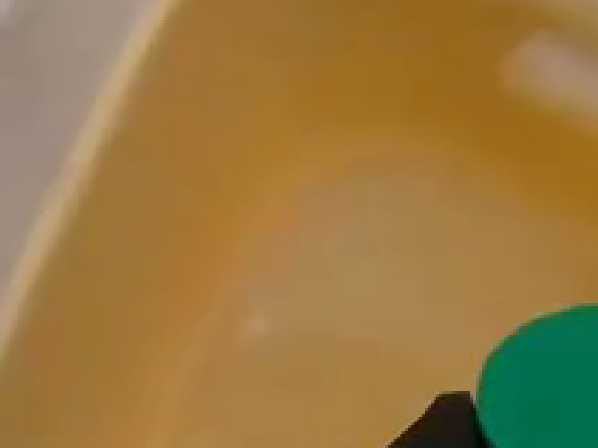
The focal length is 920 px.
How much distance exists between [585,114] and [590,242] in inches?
1.40

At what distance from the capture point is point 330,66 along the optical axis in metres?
0.18

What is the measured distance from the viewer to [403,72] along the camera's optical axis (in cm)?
18.4

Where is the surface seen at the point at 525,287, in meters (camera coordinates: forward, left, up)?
(0.202, -0.051, -0.014)

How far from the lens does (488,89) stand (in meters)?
0.18

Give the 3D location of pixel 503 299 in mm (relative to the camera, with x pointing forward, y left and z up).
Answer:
(201, -45, -17)

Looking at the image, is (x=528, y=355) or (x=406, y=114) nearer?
(x=528, y=355)

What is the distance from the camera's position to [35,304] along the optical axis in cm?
18.8

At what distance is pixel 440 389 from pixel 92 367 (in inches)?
2.78

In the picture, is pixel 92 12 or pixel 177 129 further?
pixel 92 12

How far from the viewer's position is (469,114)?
0.19 m

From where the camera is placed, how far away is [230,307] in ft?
0.66

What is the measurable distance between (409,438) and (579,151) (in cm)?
11.8

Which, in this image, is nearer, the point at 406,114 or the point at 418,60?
the point at 418,60

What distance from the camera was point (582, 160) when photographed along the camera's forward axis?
190mm

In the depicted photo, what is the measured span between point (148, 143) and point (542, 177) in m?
0.08

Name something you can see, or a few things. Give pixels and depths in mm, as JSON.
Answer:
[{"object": "yellow tray", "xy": [151, 355], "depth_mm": 199}]

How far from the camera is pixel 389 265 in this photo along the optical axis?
203 millimetres
